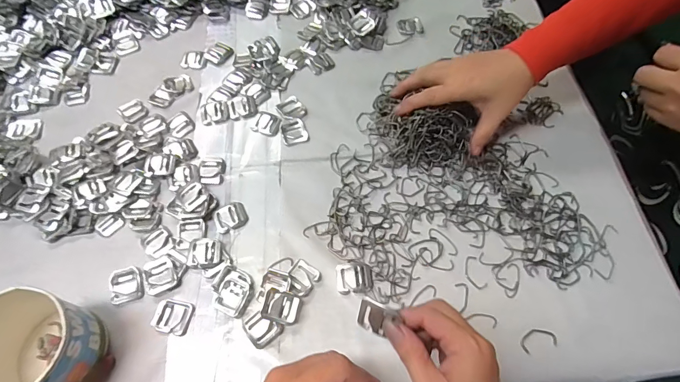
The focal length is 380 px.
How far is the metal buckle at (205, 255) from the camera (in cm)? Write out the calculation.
Opposite edges: (188, 254), (222, 254)
Actual size ≈ 3.6 cm
Apparent size = 222 − 188 = 34 px
Depth = focal length × actual size ÷ apparent size = 380 × 3.6 ÷ 34 = 40.2 cm
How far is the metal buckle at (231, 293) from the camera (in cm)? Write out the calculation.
Opposite edges: (245, 271), (223, 313)
Actual size ≈ 4.8 cm
Apparent size = √((245 − 223)² + (313 − 271)²) = 47 px
Depth = focal length × actual size ÷ apparent size = 380 × 4.8 ÷ 47 = 38.8 cm
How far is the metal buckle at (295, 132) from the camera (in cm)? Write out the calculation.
Opposite edges: (280, 131), (308, 132)
Actual size ≈ 3.4 cm
Apparent size = √((308 − 280)² + (132 − 131)²) = 28 px
Depth = focal length × actual size ÷ apparent size = 380 × 3.4 ÷ 28 = 46.1 cm
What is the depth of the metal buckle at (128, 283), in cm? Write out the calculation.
Opposite edges: (126, 267), (126, 303)
Actual size ≈ 3.7 cm
Apparent size = 303 − 267 = 36 px
Depth = focal length × actual size ÷ apparent size = 380 × 3.7 ÷ 36 = 39.1 cm
